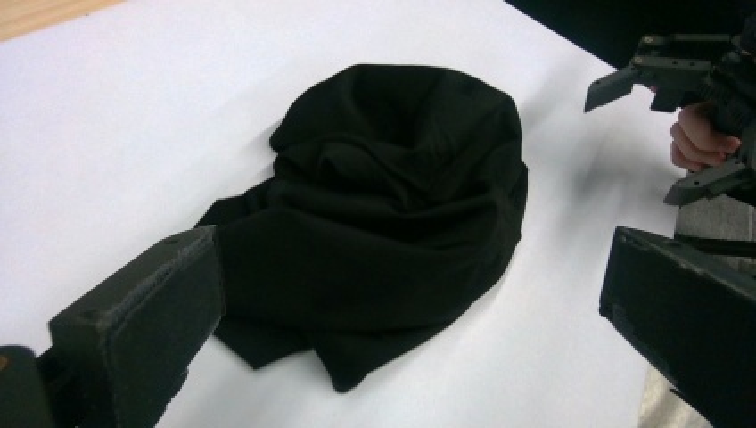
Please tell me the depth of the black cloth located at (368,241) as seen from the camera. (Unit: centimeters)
About 20.2 centimeters.
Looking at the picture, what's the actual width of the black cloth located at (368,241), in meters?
0.211 meters, roughly.
